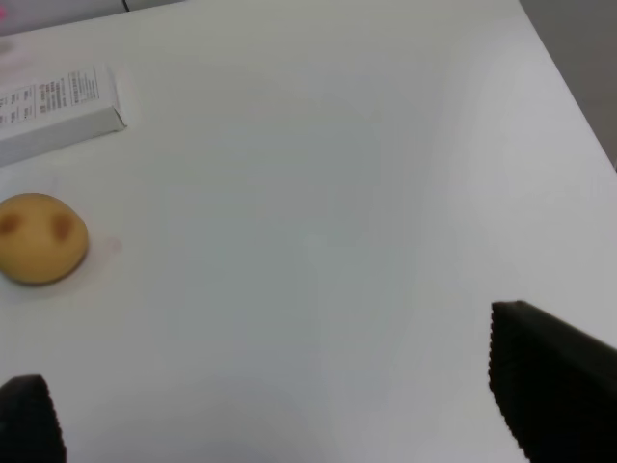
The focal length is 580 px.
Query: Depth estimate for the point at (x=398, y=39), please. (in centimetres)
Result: 60.1 cm
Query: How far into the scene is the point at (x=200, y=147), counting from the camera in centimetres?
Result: 53.3 cm
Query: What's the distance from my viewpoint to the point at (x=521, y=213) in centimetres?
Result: 45.6 cm
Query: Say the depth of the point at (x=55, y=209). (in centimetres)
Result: 43.5 cm
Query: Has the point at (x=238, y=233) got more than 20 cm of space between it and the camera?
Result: Yes
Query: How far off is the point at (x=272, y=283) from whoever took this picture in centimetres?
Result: 43.8 cm
